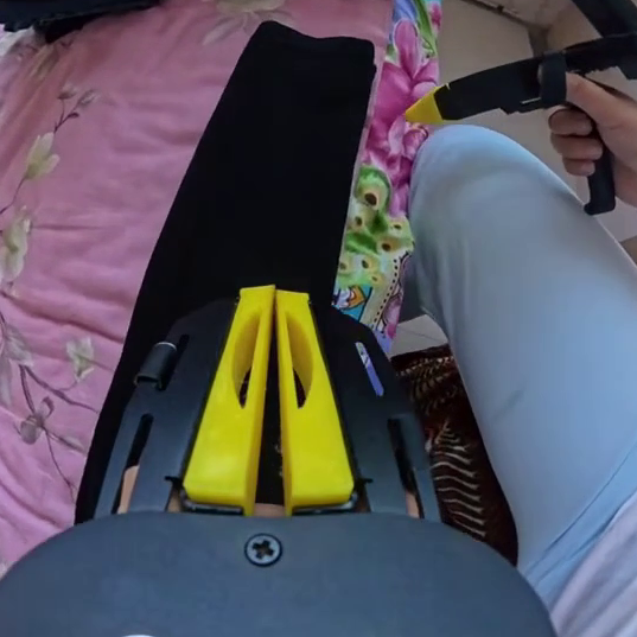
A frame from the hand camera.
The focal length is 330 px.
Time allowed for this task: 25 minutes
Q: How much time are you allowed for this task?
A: I am allowed 25 minutes.
Q: What's the distance from my viewpoint to the surface at (x=341, y=29), in m? Return JSON.
A: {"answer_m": 0.311}
Q: Where along the depth axis is the black pants @ (x=261, y=182), counting from the camera, in m? Return JSON.
A: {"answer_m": 0.278}
Q: How far are the pink quilt @ (x=0, y=205) and the black pants @ (x=261, y=182) from each other, in m? Return JSON.
A: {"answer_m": 0.338}
Q: Does the camera see the pink quilt @ (x=0, y=205) at a greater distance than the surface at (x=390, y=10)? Return JSON.
A: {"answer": false}
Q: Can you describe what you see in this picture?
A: A folded black garment lies on a pink floral bed cover in front of my yellow-tipped gripper, while a person in light-coloured pants sits or stands at the right holding another black and yellow gripper.
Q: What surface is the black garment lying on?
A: It is lying on a bed with a pink floral cover.
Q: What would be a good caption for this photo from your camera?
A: A folded black garment on a pink floral bed, seen past yellow gripper tips.
